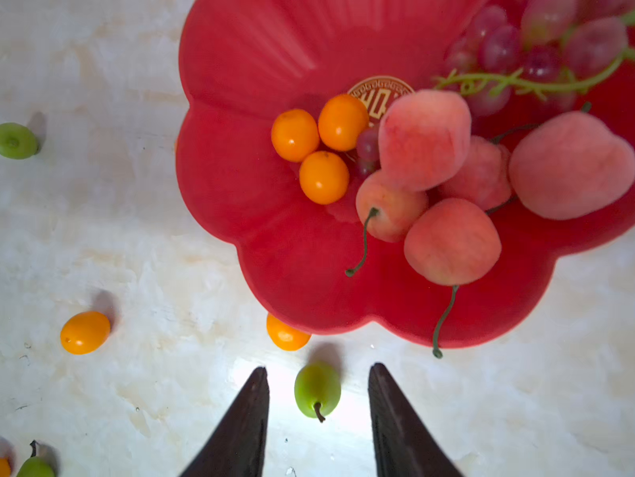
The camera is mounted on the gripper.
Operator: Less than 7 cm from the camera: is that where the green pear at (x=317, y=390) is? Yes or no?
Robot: No
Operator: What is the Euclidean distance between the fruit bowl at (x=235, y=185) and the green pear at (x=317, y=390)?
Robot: Straight line: 13.4 cm.
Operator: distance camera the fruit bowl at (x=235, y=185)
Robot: 17.8 cm, roughly.
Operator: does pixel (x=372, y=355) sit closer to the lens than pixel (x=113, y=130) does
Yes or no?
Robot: Yes
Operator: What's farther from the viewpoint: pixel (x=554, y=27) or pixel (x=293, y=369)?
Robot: I'd go with pixel (x=293, y=369).
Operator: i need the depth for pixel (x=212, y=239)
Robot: 22.0 cm from the camera.
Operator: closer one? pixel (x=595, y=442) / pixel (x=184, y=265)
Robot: Pixel (x=595, y=442) is in front.
